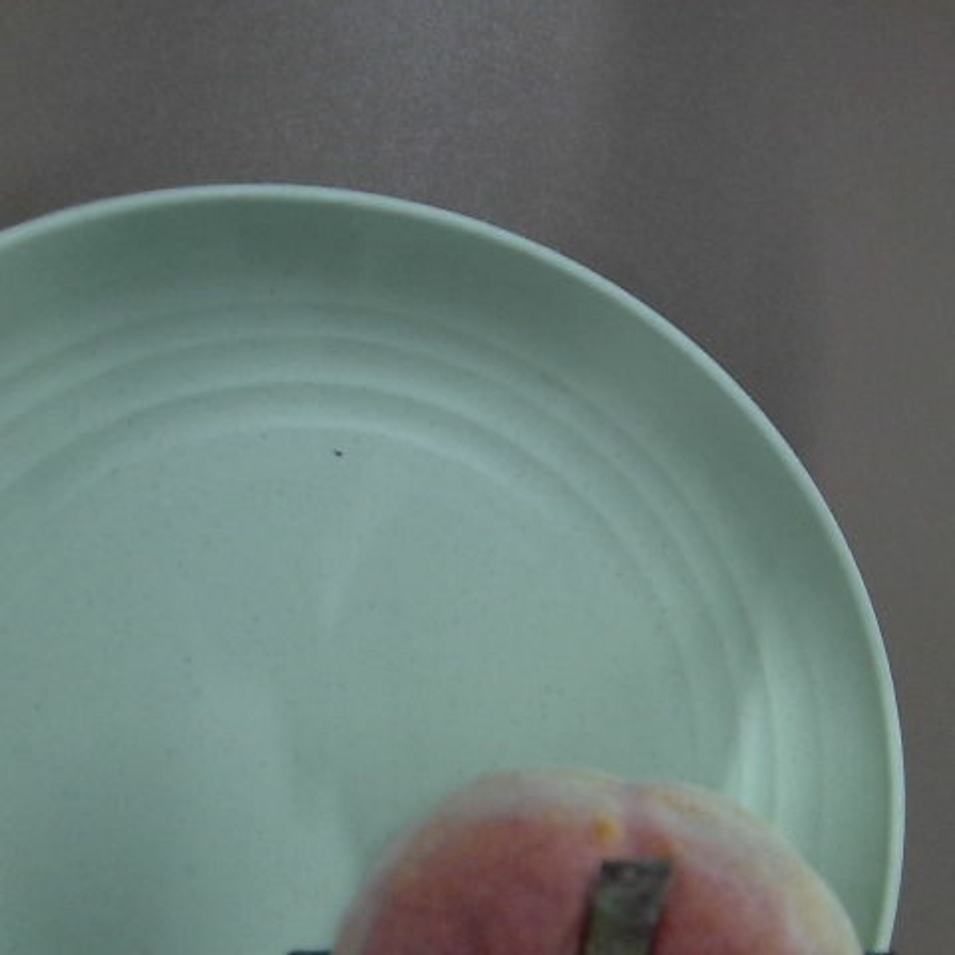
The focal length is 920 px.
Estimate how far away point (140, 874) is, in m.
0.175
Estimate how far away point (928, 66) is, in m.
0.208
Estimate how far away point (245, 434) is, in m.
0.178
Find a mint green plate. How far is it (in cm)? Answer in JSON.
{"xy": [303, 508], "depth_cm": 18.0}
